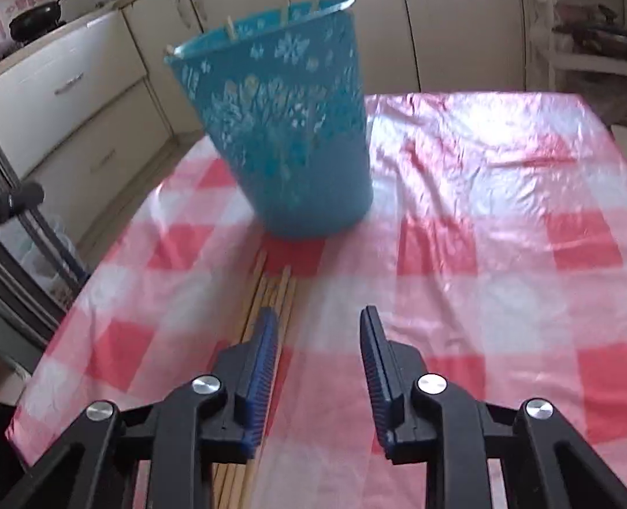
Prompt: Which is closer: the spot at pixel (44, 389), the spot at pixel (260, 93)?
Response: The spot at pixel (260, 93).

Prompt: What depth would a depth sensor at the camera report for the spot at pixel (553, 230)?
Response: 21 centimeters.

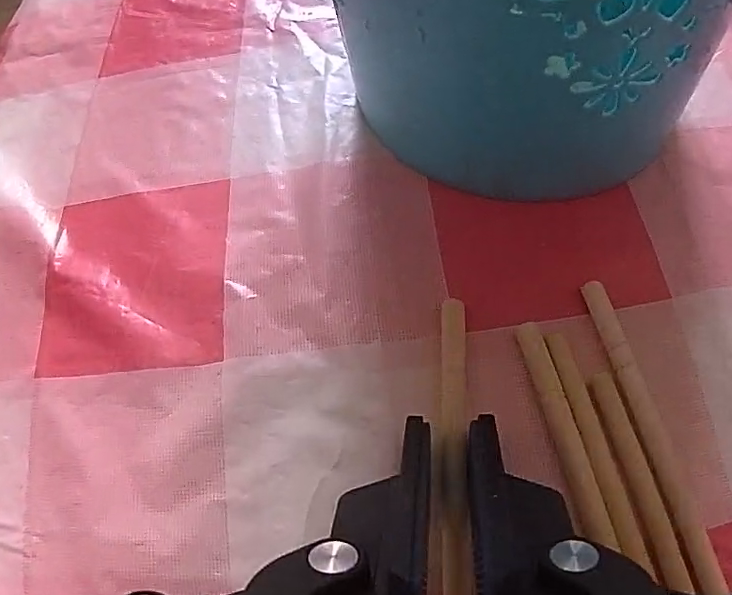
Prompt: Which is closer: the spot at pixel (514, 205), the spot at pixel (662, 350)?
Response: The spot at pixel (662, 350).

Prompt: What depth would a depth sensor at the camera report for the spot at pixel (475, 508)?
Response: 9 centimeters.

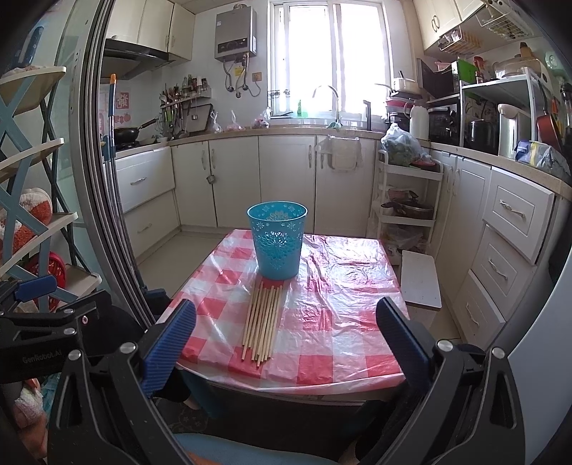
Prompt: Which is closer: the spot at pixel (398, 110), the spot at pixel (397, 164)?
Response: The spot at pixel (397, 164).

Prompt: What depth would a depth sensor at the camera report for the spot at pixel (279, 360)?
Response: 32 centimeters.

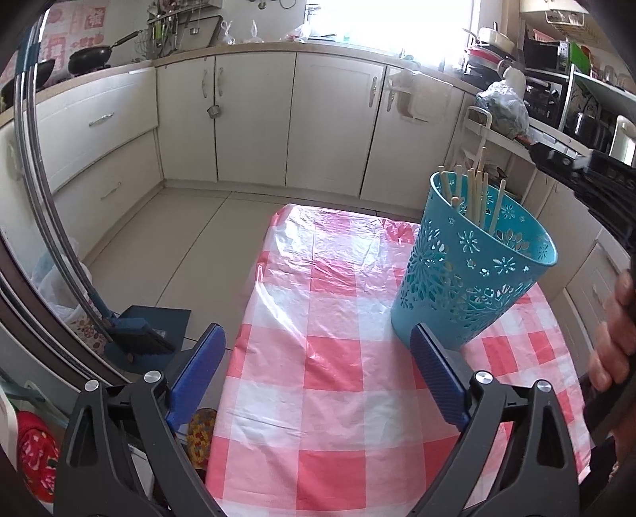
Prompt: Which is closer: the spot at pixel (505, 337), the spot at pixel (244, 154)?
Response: The spot at pixel (505, 337).

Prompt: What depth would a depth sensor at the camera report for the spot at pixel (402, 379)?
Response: 21 centimeters.

